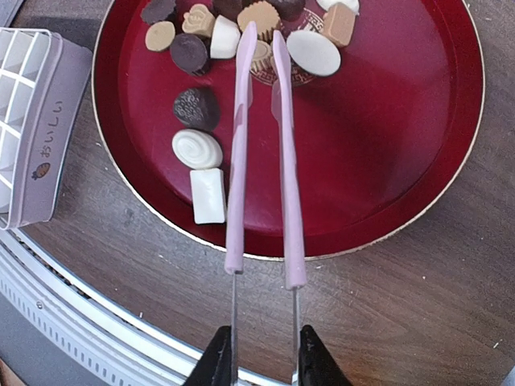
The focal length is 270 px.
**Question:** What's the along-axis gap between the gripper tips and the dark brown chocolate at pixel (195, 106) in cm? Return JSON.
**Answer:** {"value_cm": 12.0}

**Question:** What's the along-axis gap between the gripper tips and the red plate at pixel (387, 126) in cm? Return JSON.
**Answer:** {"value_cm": 11.9}

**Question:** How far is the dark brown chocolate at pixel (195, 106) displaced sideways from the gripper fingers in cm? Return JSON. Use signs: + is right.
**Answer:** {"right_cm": -4.6}

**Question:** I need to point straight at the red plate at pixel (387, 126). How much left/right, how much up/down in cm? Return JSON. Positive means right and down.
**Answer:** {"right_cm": 8.8, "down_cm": -5.8}

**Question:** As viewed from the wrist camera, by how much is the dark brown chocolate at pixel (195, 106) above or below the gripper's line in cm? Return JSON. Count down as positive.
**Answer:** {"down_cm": -6.9}

